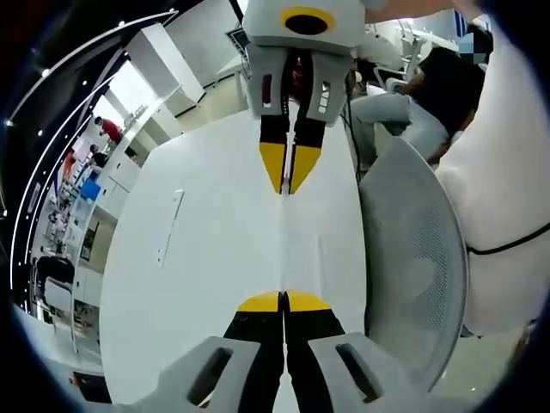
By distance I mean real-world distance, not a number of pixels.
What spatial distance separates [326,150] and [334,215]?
20.4 centimetres

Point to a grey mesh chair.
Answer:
(417, 267)

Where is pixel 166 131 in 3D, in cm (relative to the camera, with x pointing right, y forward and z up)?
(-180.9, 230.8, 120.6)

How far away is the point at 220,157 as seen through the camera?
0.627m

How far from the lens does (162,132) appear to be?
2.301 m

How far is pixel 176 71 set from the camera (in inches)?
104.14

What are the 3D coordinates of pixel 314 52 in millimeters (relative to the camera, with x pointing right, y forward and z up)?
(26, 98, 115)

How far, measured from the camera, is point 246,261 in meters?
0.399

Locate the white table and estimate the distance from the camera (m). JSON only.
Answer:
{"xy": [198, 258], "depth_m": 0.443}

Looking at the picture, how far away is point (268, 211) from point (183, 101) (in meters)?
4.166

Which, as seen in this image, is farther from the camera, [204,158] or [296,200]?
[204,158]

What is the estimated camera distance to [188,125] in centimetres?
282.3

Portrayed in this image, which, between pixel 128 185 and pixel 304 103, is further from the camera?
pixel 128 185

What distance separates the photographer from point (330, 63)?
0.333ft

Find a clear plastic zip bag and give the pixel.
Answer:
(284, 241)

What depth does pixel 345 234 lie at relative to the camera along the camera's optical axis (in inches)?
14.08

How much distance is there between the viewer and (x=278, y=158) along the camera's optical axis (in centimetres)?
14.4

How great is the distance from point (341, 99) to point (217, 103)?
3.516 metres

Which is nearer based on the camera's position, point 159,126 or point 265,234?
point 265,234
